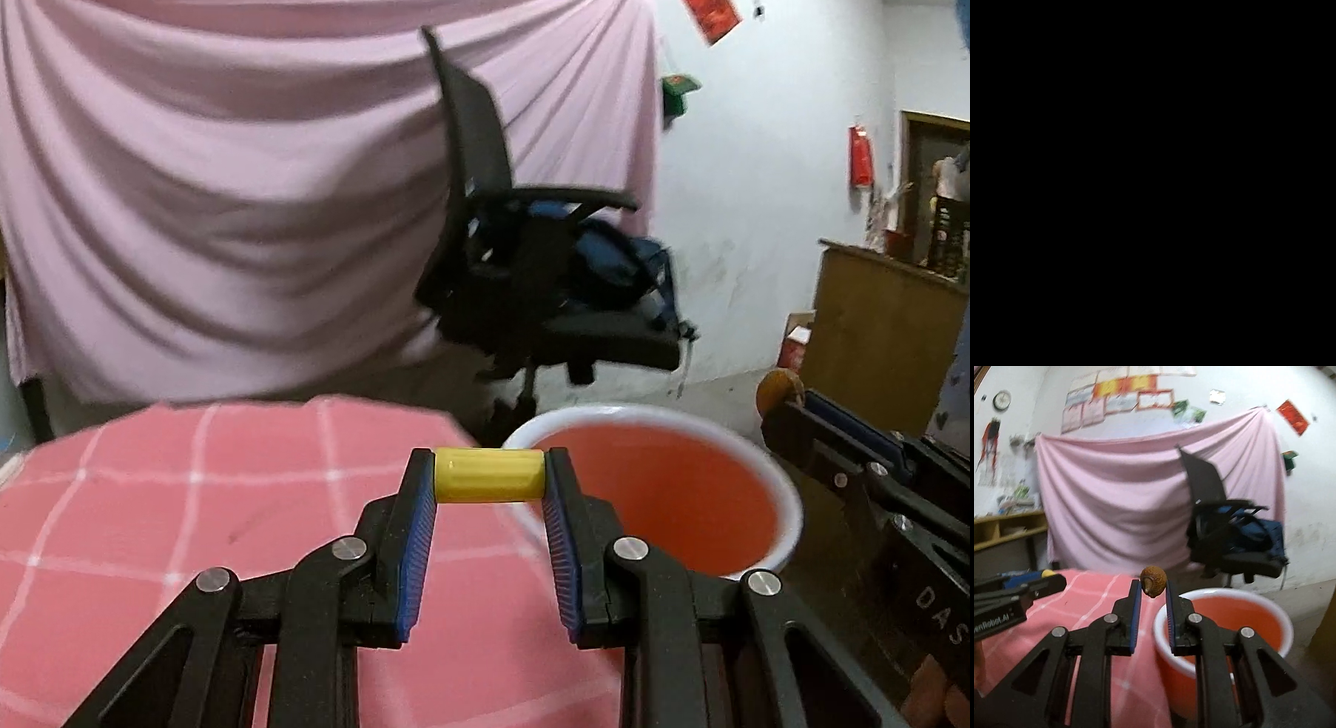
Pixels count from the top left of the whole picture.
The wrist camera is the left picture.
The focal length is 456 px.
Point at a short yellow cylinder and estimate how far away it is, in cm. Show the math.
Location: (489, 485)
Opposite edges: (489, 449), (489, 503)
Span in pixels = 503 - 449 = 54 px
Physical span ≈ 1.4 cm
Distance = focal length × physical span / span in pixels = 456 × 1.4 / 54 = 11.8 cm
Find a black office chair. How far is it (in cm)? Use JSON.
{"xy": [541, 263], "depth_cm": 62.2}
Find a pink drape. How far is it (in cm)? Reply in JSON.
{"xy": [224, 203], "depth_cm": 82.0}
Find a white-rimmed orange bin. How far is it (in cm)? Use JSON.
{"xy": [667, 500], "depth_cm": 46.6}
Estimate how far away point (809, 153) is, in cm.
171.7
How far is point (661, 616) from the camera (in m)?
0.059
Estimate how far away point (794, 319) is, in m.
2.040
